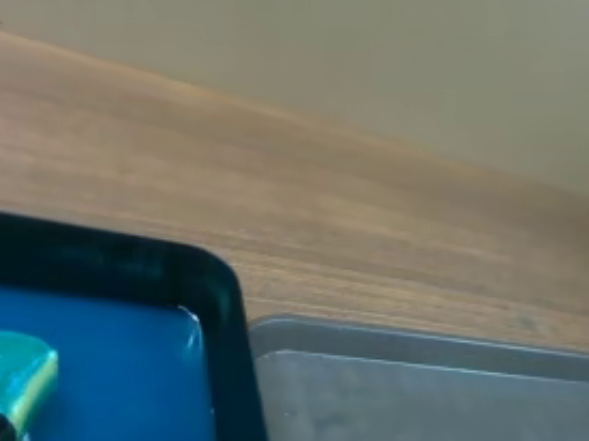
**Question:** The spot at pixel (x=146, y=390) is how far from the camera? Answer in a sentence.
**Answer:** The spot at pixel (x=146, y=390) lies at roughly 312 mm from the camera.

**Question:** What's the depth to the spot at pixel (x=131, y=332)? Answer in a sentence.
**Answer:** The camera is separated from the spot at pixel (x=131, y=332) by 337 mm.

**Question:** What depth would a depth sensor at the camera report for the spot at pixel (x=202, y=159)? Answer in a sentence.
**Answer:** The distance from the camera to the spot at pixel (x=202, y=159) comes out to 506 mm.

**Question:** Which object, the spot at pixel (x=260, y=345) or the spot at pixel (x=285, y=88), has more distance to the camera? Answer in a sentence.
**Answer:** Between the spot at pixel (x=260, y=345) and the spot at pixel (x=285, y=88), the more distant from the lens is the spot at pixel (x=285, y=88).

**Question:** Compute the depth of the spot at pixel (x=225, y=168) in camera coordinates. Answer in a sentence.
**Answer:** From the lens, the spot at pixel (x=225, y=168) is about 508 mm away.

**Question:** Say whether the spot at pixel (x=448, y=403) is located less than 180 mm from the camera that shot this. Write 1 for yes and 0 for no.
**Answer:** 0

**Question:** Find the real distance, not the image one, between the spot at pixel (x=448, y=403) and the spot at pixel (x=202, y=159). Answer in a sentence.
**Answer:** The distance from the spot at pixel (x=448, y=403) to the spot at pixel (x=202, y=159) is 243 mm.

